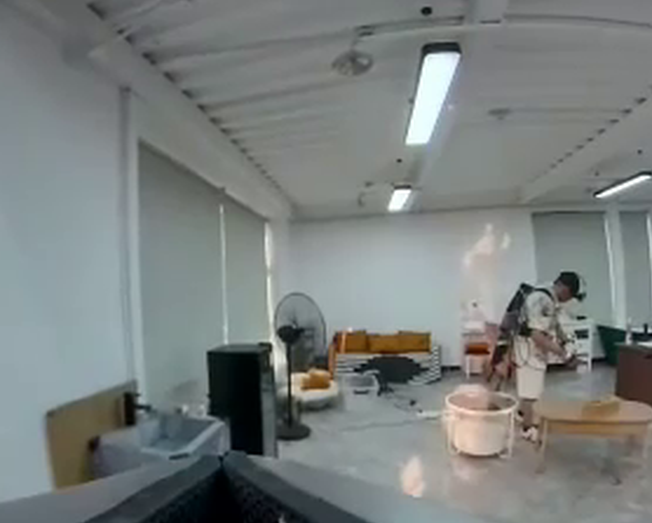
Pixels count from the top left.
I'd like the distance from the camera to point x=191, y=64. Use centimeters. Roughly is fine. 201
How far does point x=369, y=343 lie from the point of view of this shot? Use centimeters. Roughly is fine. 569
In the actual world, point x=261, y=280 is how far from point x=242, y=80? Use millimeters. 3218
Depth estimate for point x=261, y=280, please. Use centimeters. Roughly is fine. 510
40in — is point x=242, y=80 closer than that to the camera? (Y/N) N.
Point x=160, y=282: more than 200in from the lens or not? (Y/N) N.
